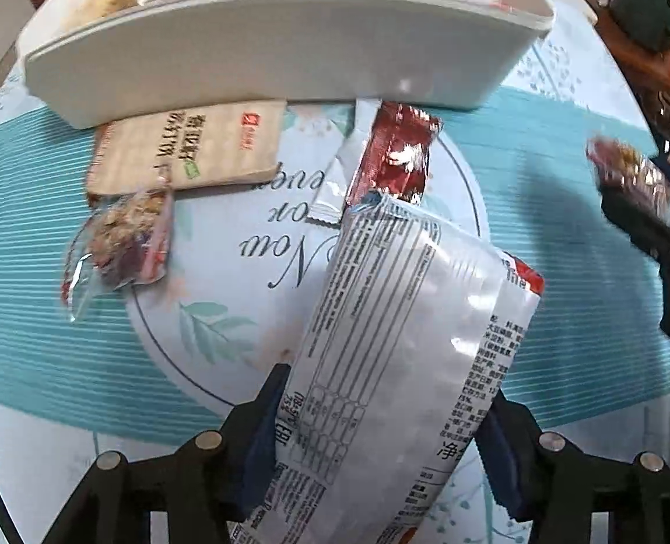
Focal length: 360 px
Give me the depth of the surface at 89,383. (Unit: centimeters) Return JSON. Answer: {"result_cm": 14.9}
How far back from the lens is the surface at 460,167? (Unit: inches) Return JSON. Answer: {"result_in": 7.4}
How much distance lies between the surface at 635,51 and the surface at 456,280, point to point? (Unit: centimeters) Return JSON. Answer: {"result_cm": 145.9}
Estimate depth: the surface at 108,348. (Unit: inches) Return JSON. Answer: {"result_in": 6.1}
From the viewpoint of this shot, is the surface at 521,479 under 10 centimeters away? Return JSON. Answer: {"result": true}
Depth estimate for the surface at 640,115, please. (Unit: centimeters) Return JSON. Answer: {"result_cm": 21.7}
